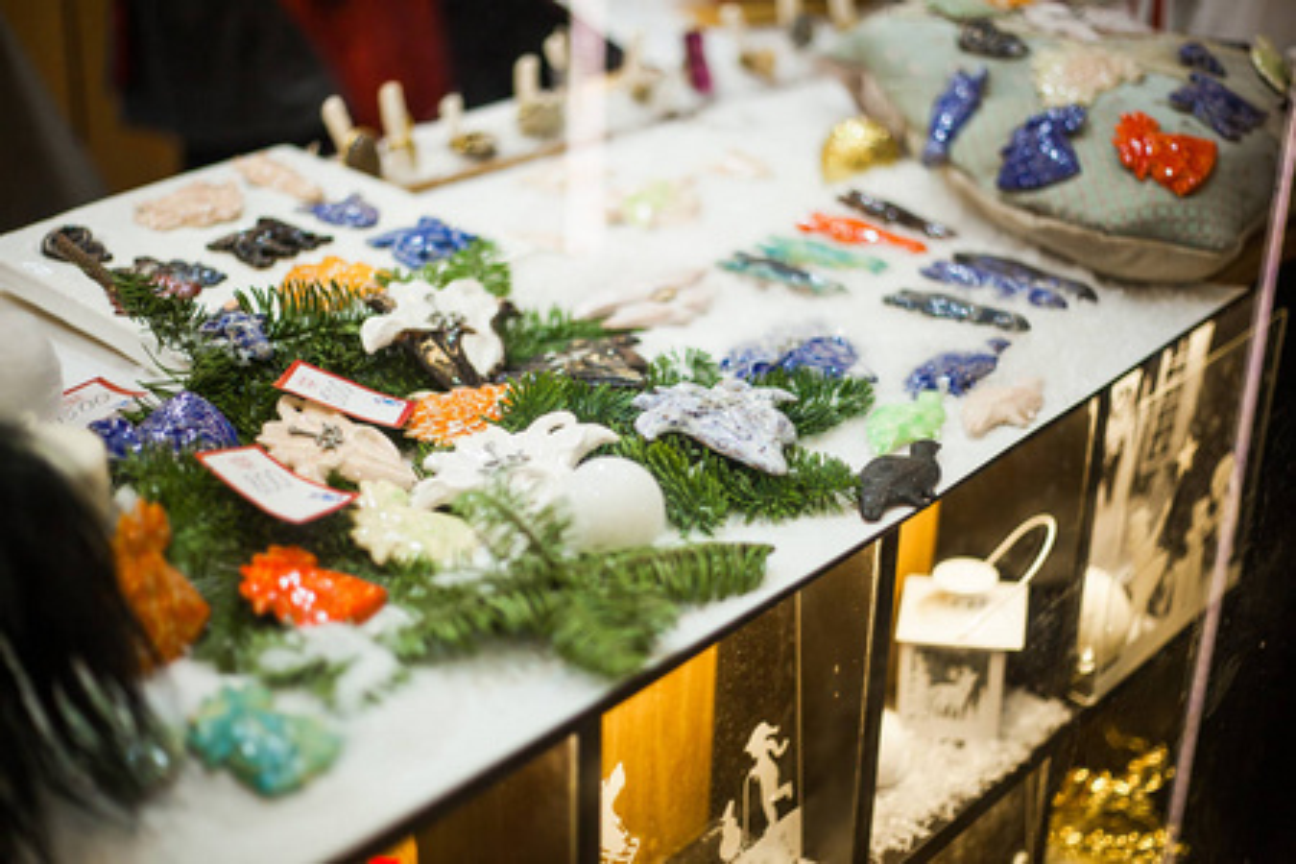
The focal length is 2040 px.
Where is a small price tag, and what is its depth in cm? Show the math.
Location: (272, 485)
Endpoints: (200, 453), (341, 508)
Size in the image = sqrt((341 - 200)^2 + (508 - 453)^2) = 151 px
True size ≈ 5.9 cm
Distance = focal length * true size / size in the image = 2040 * 5.9 / 151 = 79.7 cm
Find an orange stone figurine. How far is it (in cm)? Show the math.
Location: (156, 583)
Endpoints: (133, 511), (180, 655)
Size in the image = sqrt((180 - 133)^2 + (655 - 511)^2) = 151 px
True size ≈ 5.4 cm
Distance = focal length * true size / size in the image = 2040 * 5.4 / 151 = 73.0 cm
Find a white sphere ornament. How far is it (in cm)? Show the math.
Location: (614, 505)
Endpoints: (563, 488), (663, 522)
Size in the image = sqrt((663 - 563)^2 + (522 - 488)^2) = 106 px
True size ≈ 4.2 cm
Distance = focal length * true size / size in the image = 2040 * 4.2 / 106 = 80.8 cm
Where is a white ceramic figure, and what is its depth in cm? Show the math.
Location: (514, 459)
Endpoints: (416, 488), (614, 433)
Size in the image = sqrt((614 - 416)^2 + (488 - 433)^2) = 205 px
True size ≈ 8.5 cm
Distance = focal length * true size / size in the image = 2040 * 8.5 / 205 = 84.6 cm
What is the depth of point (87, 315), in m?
0.948
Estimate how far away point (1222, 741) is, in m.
0.993
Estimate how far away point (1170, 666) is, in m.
0.988
